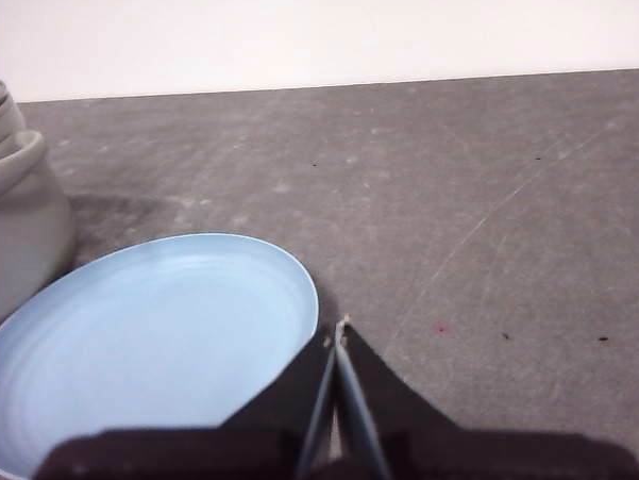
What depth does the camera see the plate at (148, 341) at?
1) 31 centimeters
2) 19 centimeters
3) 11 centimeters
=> 1)
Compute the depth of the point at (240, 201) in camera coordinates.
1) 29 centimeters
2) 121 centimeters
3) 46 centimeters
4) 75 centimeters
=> 3)
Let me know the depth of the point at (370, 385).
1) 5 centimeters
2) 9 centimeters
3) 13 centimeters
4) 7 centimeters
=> 2)
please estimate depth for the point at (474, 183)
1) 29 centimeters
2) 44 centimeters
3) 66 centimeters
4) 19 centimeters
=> 2)
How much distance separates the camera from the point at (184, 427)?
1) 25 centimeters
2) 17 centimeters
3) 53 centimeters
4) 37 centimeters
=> 1)
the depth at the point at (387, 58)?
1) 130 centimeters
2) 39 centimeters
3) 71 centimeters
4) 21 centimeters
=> 3)
